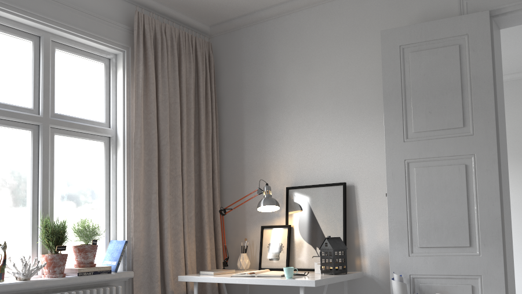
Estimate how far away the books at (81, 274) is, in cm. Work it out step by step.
Edge pixels: (65, 272), (111, 272)
True size: about 29.6 cm
Size in pixels = 111 - 65 = 46 px
Focal length: about 510 px
Depth = focal length * true size / size in pixels = 510 * 29.6 / 46 = 328.2 cm
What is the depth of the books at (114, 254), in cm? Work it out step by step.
Edge pixels: (123, 240), (111, 271)
True size: about 22.6 cm
Size in pixels = sqrt((123 - 111)^2 + (271 - 240)^2) = 33 px
Depth = focal length * true size / size in pixels = 510 * 22.6 / 33 = 349.3 cm
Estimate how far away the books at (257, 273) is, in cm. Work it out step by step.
Edge pixels: (232, 274), (284, 274)
True size: about 34.5 cm
Size in pixels = 284 - 232 = 52 px
Depth = focal length * true size / size in pixels = 510 * 34.5 / 52 = 338.4 cm
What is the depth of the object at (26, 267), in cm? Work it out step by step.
Edge pixels: (15, 278), (37, 257)
True size: about 17.3 cm
Size in pixels = sqrt((37 - 15)^2 + (278 - 257)^2) = 30 px
Depth = focal length * true size / size in pixels = 510 * 17.3 / 30 = 294.1 cm
